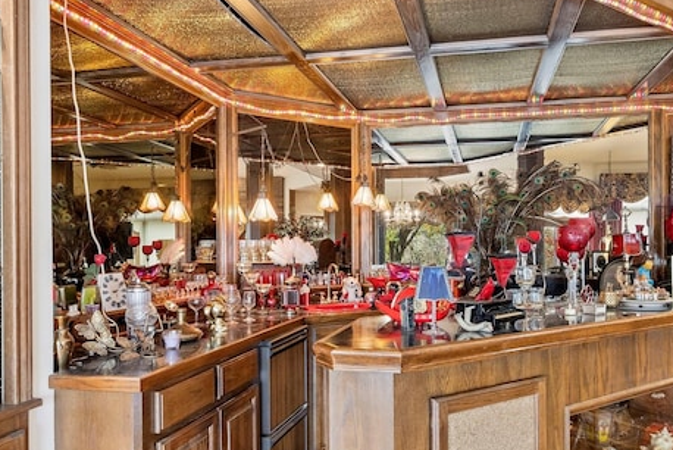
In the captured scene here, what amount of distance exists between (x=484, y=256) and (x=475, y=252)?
105 millimetres

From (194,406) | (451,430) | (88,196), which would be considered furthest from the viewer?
(88,196)

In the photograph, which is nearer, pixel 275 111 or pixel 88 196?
pixel 88 196

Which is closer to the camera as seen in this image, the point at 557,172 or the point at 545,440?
the point at 545,440

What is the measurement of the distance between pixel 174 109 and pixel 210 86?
39 centimetres

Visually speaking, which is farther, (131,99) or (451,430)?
(131,99)

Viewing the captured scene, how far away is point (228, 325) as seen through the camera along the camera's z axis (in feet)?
8.74

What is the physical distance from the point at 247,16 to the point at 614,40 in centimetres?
183

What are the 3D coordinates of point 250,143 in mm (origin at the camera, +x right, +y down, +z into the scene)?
(-570, -544, 3858)

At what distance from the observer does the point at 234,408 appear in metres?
2.24

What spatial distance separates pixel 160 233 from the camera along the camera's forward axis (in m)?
2.91

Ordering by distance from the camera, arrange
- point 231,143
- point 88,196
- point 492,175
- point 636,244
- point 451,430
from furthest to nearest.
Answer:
point 492,175
point 231,143
point 636,244
point 88,196
point 451,430

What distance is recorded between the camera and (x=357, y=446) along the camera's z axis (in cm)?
160

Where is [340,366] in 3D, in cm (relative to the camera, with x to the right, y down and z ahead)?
(1, 40, 159)

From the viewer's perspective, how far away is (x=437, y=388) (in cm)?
162

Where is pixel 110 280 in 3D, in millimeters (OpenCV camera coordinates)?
(-864, 215, 2234)

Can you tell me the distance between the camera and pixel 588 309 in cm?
215

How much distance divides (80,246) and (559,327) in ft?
6.00

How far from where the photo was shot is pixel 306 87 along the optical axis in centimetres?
380

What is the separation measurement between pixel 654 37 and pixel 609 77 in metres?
0.80

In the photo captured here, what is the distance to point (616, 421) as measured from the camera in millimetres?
2208

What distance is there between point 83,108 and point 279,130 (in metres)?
1.70

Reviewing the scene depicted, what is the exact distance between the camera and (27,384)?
1.66 metres
